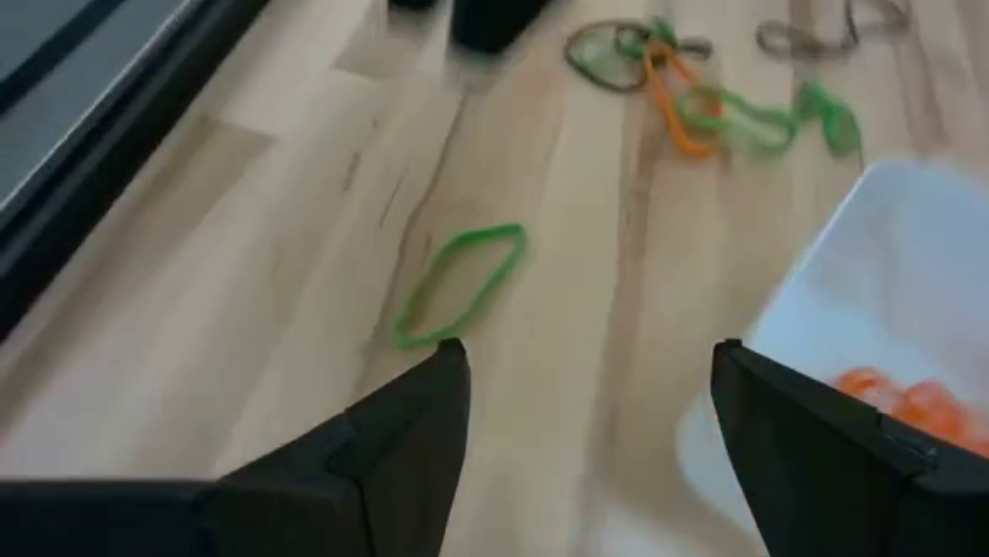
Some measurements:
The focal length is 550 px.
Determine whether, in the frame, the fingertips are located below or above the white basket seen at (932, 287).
below
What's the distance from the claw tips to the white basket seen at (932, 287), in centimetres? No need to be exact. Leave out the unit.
18
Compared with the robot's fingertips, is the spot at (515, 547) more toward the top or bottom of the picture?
bottom
